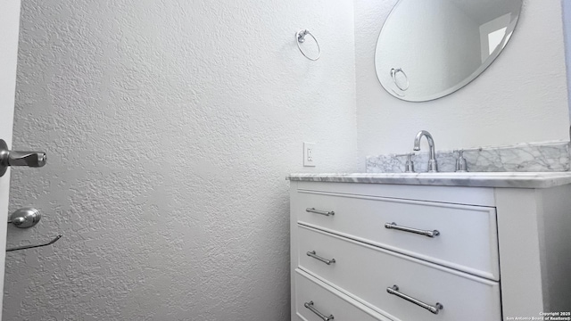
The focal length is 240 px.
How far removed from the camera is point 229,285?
1.07 m

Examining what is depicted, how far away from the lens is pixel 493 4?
39.3 inches

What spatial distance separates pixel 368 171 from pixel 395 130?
0.29 m

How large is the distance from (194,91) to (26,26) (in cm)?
53

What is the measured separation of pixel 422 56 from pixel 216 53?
41.6 inches

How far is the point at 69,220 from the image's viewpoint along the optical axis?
31.7 inches

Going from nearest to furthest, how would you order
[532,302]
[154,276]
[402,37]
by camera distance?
[532,302], [154,276], [402,37]

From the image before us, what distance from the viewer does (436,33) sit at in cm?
121

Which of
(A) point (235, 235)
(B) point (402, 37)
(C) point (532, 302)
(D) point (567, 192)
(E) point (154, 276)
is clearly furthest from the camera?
(B) point (402, 37)

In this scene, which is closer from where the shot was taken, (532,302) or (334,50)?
(532,302)

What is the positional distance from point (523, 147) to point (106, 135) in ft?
4.99

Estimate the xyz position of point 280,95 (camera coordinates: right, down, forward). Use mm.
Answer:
(-26, -344, 1270)

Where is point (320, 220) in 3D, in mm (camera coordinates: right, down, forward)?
(143, 244, 969)

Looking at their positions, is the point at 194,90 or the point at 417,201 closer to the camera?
the point at 417,201

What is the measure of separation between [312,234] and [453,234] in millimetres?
540

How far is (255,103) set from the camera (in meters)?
1.19

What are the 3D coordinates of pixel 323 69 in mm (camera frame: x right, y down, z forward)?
(229, -553, 1444)

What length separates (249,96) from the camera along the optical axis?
117cm

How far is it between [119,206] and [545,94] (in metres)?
1.59

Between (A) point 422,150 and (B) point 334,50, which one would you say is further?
(B) point 334,50

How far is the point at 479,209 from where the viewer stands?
52 centimetres

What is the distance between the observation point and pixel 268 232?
1188 millimetres

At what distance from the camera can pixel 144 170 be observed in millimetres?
928
